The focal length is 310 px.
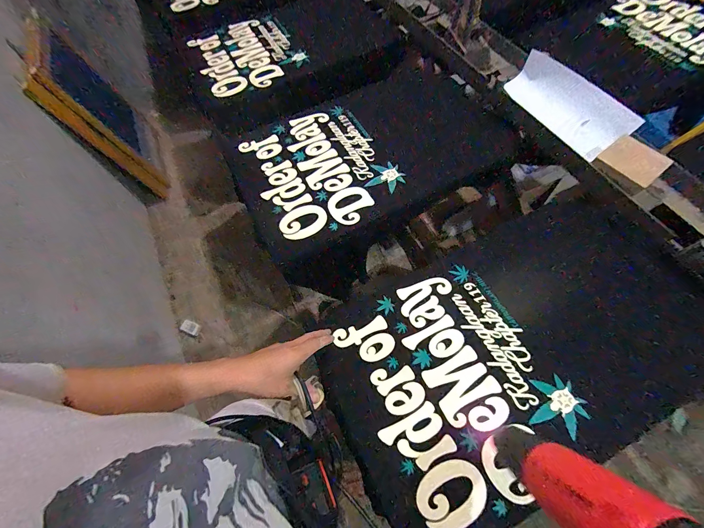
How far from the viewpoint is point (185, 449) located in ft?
0.976

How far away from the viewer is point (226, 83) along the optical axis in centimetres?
94.2

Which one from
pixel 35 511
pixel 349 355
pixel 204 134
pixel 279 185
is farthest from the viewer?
pixel 204 134

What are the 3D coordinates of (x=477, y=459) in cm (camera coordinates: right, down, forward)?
(19.2, 29.9, 47.2)

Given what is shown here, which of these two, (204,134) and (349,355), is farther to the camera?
(204,134)

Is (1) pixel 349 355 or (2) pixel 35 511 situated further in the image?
(1) pixel 349 355

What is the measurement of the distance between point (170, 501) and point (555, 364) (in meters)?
0.565

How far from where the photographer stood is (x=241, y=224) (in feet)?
2.233

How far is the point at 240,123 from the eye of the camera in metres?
1.055

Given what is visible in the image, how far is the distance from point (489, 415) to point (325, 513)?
28.5 centimetres

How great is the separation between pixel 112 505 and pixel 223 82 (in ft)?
3.403

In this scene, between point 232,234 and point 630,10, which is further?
point 630,10

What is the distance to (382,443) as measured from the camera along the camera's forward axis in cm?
48.8

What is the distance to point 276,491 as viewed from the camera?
1.272 ft

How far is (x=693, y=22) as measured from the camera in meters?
0.957

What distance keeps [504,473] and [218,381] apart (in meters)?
0.436

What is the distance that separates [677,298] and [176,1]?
1771 millimetres

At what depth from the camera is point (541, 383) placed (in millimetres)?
514

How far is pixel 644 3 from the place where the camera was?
1.025 metres

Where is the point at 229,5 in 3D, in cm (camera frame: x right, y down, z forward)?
(-48.8, -103.4, 123.3)

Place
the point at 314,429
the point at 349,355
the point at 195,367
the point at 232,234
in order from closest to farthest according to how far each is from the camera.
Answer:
the point at 195,367 < the point at 314,429 < the point at 349,355 < the point at 232,234

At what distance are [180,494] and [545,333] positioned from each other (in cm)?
57.4

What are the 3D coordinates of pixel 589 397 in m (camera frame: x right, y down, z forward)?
(0.386, 0.217, 0.500)
